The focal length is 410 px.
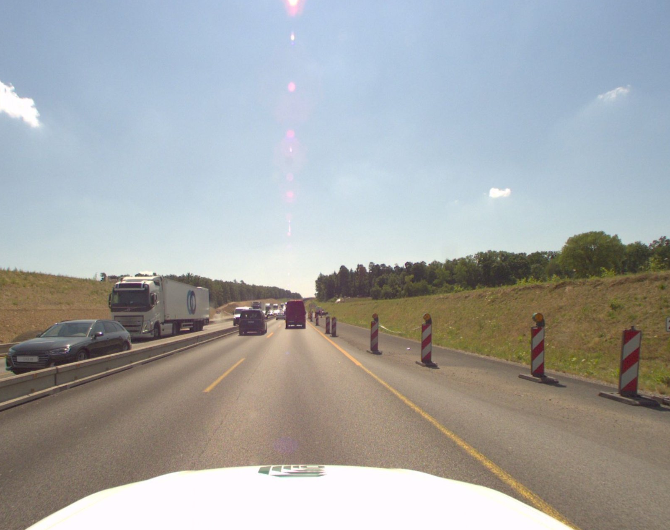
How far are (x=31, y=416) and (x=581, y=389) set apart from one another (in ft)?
32.0

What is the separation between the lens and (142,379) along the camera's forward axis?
891cm

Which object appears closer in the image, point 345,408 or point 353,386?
point 345,408

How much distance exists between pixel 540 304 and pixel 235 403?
19.4m

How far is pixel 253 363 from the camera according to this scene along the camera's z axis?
478 inches

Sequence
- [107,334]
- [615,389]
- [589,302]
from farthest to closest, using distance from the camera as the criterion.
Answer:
[589,302] > [107,334] > [615,389]

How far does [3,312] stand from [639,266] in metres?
65.5

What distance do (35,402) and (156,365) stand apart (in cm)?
516

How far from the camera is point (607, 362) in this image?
43.1 ft

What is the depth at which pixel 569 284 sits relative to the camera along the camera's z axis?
21782 mm

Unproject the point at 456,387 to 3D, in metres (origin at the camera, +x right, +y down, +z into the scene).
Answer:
(2.39, 2.45, 8.33)

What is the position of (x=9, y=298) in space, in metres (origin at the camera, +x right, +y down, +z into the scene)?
(-53.59, 5.16, 60.48)

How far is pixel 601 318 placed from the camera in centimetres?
1655

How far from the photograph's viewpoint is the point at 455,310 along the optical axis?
31185mm

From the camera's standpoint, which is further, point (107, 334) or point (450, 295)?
point (450, 295)

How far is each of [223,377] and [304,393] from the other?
2.82m

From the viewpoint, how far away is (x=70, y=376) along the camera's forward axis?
8.00 metres

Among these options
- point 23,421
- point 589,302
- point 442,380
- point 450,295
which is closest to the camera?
point 23,421

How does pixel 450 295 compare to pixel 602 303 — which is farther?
pixel 450 295

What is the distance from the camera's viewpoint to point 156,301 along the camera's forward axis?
23.5 meters

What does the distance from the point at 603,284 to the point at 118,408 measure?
20189mm

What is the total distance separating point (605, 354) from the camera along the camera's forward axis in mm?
13976

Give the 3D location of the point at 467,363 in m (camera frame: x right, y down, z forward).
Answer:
(3.80, 2.88, 12.27)
